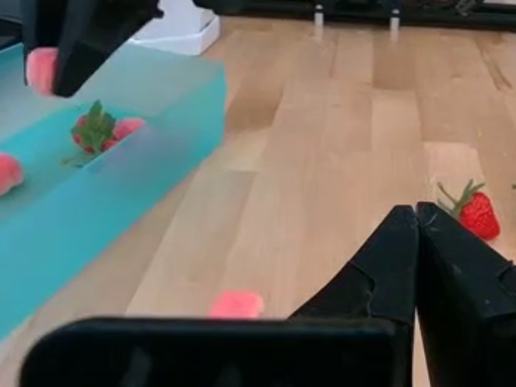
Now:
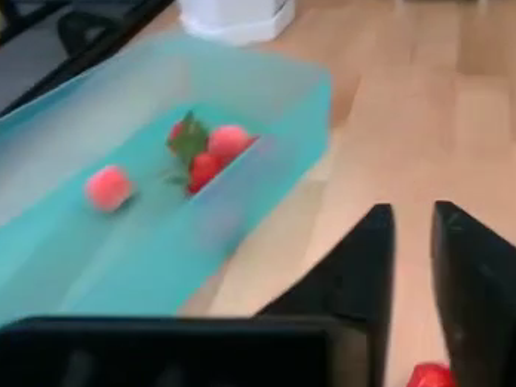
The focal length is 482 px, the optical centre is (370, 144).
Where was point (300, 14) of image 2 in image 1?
[224, 34]
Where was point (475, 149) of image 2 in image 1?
[390, 145]
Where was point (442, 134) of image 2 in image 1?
[360, 134]
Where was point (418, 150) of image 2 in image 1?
[339, 147]
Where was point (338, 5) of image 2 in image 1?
[261, 29]
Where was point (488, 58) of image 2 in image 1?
[399, 76]
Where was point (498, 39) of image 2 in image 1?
[408, 62]
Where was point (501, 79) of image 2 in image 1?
[411, 92]
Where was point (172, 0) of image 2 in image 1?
hidden
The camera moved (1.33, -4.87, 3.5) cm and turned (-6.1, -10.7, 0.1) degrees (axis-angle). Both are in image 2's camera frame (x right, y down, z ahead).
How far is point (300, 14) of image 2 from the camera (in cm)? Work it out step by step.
Same point in image 1: (224, 34)
Lens distortion: small
With the camera's turn undone = (224, 34) rotated by (6.1, 10.7, -0.1) degrees = (315, -16)
Disparity in y = -16 - 14 = -30 px
Pixels from centre = -16 - 144 = -160 px
Depth = (focal length · move down - pixels from centre · move ahead) / disparity = (482 · (-4.87) - (-160) · 3.5) / (-30) = (-2347.34 - (-560)) / (-30) = -1787.34 / (-30) = 59.6 cm
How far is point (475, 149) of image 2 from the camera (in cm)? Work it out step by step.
Same point in image 1: (390, 145)
Lens distortion: small
With the camera's turn undone = (390, 145) rotated by (6.1, 10.7, -0.1) degrees = (482, 93)
Disparity in y = 93 - 149 = -56 px
Pixels from centre = 93 - 144 = -51 px
Depth = (focal length · move down - pixels from centre · move ahead) / disparity = (482 · (-4.87) - (-51) · 3.5) / (-56) = (-2347.34 - (-178.5)) / (-56) = -2168.84 / (-56) = 38.7 cm
